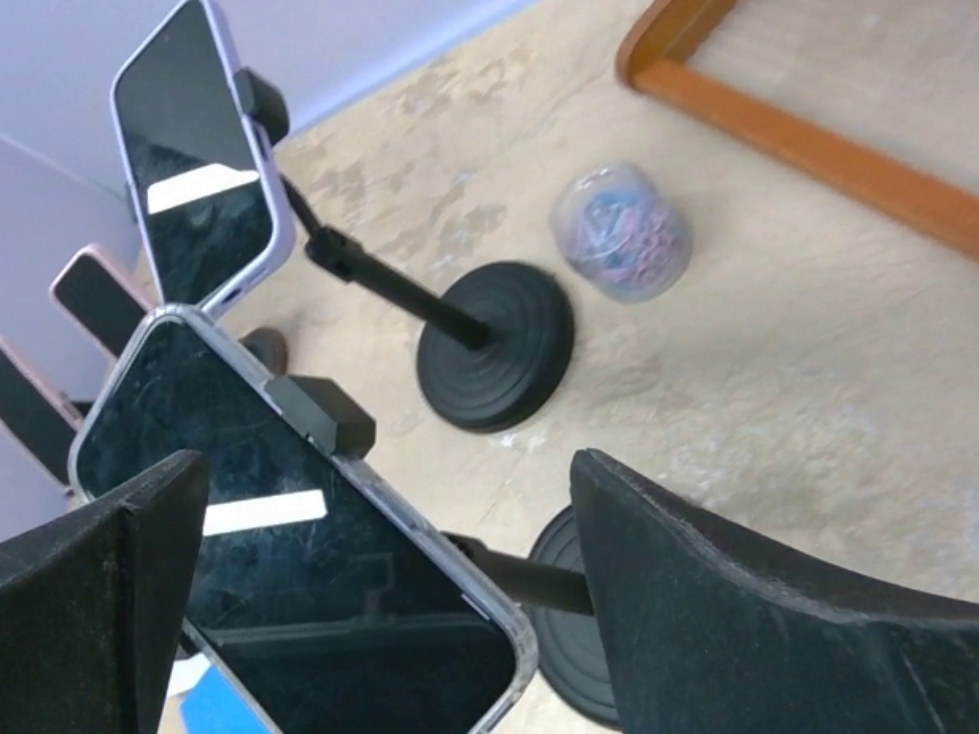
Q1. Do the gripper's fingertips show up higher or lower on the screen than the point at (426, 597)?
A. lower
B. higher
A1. B

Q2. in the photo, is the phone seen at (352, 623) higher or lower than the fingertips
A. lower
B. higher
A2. A

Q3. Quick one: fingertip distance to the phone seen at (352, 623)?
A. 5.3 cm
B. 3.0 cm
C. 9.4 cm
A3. A

